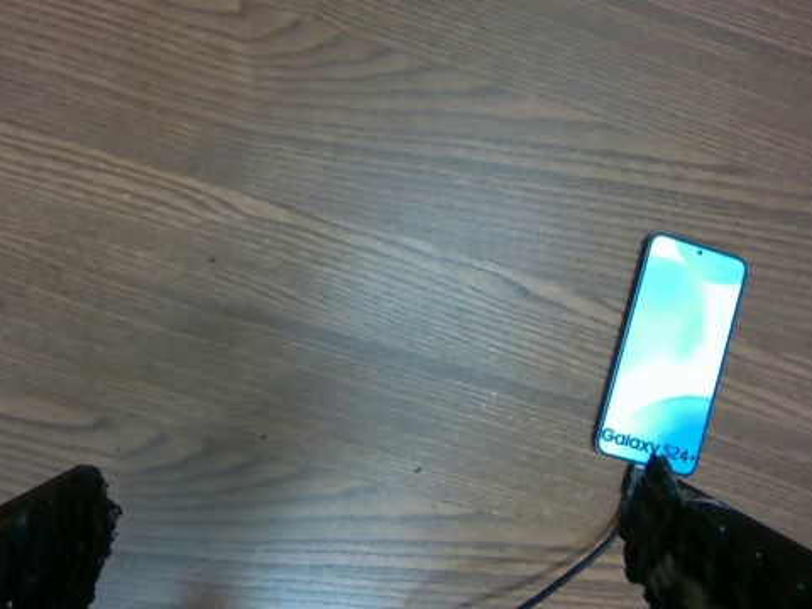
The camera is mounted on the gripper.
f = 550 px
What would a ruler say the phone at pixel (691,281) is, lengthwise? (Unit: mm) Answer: Roughly 156 millimeters
